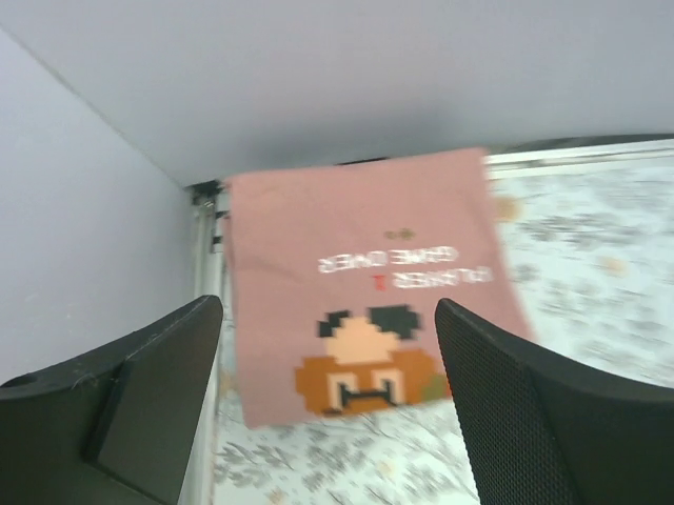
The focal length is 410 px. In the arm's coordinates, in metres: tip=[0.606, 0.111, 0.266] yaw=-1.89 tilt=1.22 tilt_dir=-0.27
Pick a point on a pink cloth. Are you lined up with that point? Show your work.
Pink cloth: at (348, 253)
Where the gripper would land if it went straight down: (356, 356)
Offset right in the image ≈ -0.006 m
Offset up in the image ≈ 0.085 m
Image right, in the arm's axes = (cos(yaw), sin(yaw)) = (cos(-1.89), sin(-1.89)) = (-0.314, -0.949)
Image up, in the arm's axes = (-sin(yaw), cos(yaw)) = (0.949, -0.314)
Move = offset right × image right + offset up × image up = -0.006 × (-0.314, -0.949) + 0.085 × (0.949, -0.314) = (0.083, -0.021) m
Target = tip + move = (0.606, 0.111) + (0.083, -0.021) = (0.689, 0.090) m
Distance to move = √(0.083² + (-0.021)²) = 0.086 m
Lined up (within 0.02 m)? 0.086 ≥ 0.02, so no
